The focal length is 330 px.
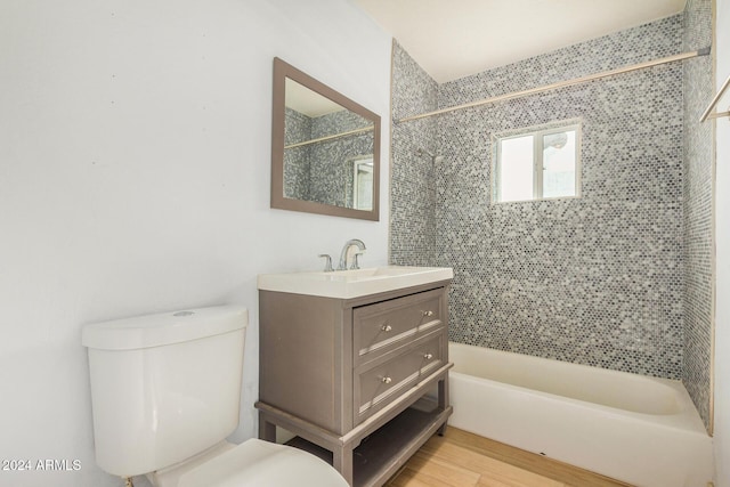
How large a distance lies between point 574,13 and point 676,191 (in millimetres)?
1283

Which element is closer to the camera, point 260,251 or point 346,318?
point 346,318

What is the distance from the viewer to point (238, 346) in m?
1.17

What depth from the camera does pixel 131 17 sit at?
1.09m

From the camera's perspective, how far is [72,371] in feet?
3.16

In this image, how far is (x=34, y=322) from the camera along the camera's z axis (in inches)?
35.4

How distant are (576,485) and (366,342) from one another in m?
1.25

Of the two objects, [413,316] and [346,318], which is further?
[413,316]

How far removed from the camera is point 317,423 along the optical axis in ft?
4.17

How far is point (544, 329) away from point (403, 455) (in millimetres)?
1533

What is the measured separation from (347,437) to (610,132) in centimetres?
249

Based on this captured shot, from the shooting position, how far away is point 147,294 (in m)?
1.12

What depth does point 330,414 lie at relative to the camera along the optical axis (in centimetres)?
124

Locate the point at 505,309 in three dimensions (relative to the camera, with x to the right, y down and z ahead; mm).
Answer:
(1105, 519, 2625)

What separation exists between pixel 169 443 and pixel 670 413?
252 cm

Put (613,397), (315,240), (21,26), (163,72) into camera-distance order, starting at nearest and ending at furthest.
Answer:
(21,26) < (163,72) < (315,240) < (613,397)

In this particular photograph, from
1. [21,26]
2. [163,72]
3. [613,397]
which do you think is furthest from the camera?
[613,397]

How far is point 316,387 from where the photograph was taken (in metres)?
1.28

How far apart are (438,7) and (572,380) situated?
8.50 feet

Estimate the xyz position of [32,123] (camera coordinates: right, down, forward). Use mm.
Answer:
(-891, -321, 896)

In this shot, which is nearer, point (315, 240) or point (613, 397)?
point (315, 240)

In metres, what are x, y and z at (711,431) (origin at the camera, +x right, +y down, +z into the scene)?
(1.50, 0.82, 1.45)

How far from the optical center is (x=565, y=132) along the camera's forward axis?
252cm
